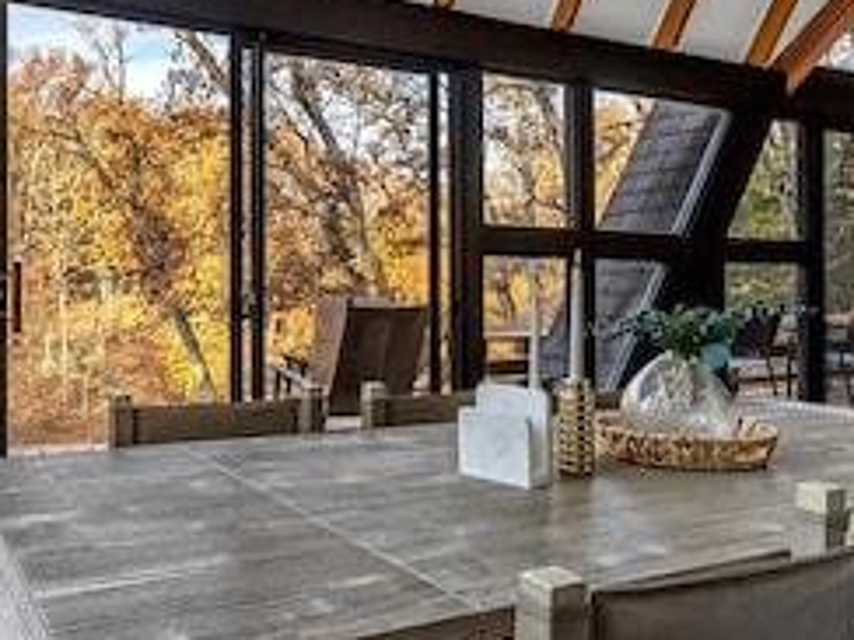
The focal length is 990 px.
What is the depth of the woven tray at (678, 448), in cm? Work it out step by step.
Edge pixels: (600, 446), (778, 445)
Real size ~ 34.6 cm
Apparent size = sqrt((778 - 600)**2 + (446 - 445)**2) = 178 px
Distance = focal length * real size / apparent size = 990 * 34.6 / 178 = 192.4 cm
